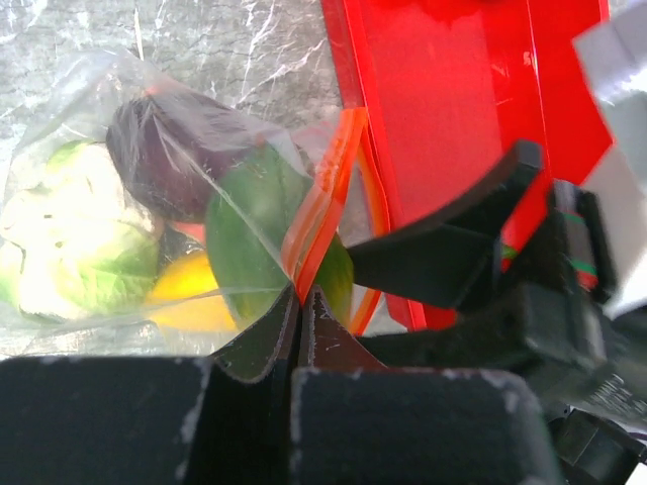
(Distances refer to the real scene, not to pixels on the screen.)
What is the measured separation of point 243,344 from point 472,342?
0.237 feet

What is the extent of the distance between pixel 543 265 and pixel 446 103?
13.03 inches

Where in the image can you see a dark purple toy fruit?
(163,152)

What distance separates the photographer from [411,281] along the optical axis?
0.675 ft

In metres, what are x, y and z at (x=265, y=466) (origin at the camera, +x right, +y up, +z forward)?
(-0.010, -0.037, 0.066)

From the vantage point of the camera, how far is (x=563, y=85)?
0.418 metres

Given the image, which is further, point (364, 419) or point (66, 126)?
point (66, 126)

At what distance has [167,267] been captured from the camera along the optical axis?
0.261 meters

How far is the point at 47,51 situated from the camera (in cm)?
29.3

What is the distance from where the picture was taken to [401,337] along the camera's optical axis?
0.146m

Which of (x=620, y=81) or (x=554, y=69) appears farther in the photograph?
(x=554, y=69)

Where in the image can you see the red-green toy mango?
[254, 232]

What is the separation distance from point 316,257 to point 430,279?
0.271 feet

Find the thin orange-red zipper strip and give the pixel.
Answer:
[326, 186]

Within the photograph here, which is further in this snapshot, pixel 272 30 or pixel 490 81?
pixel 490 81

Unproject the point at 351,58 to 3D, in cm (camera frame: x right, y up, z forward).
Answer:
(2.3, 14.5, 30.6)

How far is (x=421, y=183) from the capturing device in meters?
0.412

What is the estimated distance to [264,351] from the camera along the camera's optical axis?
3.27 inches

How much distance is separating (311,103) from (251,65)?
0.063 m

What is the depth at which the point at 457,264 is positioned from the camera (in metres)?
0.190
